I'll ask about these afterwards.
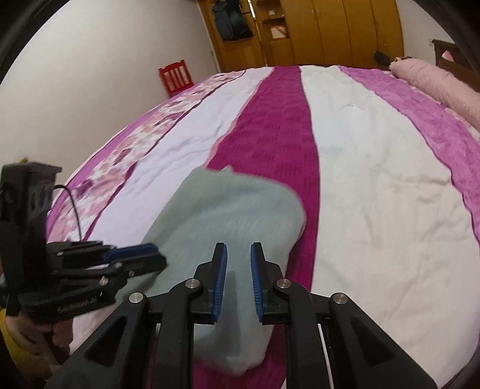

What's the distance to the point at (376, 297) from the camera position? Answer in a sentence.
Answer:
I'd estimate 12.2 cm.
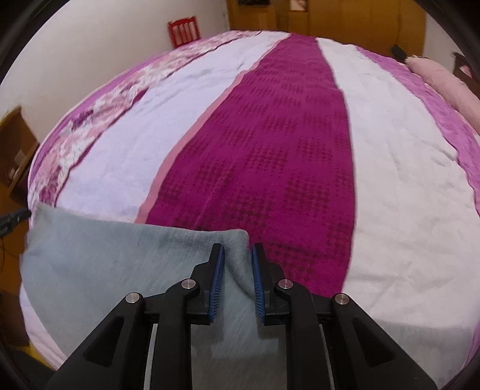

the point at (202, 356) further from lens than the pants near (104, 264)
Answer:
No.
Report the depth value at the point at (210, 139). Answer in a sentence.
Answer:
I'd say 19.2 cm.
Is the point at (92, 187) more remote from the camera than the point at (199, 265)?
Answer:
Yes.
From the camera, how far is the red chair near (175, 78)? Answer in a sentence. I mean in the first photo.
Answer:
Its depth is about 187.1 cm.
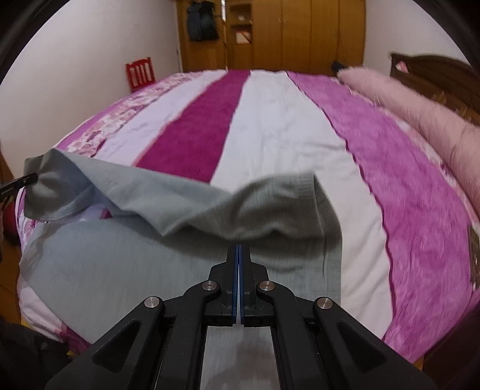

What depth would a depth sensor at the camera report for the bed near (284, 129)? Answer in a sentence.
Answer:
It's roughly 41.1 cm from the lens.
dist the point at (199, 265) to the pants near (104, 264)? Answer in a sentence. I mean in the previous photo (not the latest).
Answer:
My estimate is 9.5 cm.
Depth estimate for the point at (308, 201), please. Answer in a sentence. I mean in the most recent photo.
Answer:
Its depth is about 17.5 cm.
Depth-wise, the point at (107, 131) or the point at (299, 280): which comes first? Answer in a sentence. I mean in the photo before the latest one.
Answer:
The nearer one is the point at (299, 280).
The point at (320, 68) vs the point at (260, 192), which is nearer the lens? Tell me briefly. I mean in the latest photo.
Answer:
Looks like the point at (260, 192).
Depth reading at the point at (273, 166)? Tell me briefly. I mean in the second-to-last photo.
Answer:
Depth: 16.2 cm.
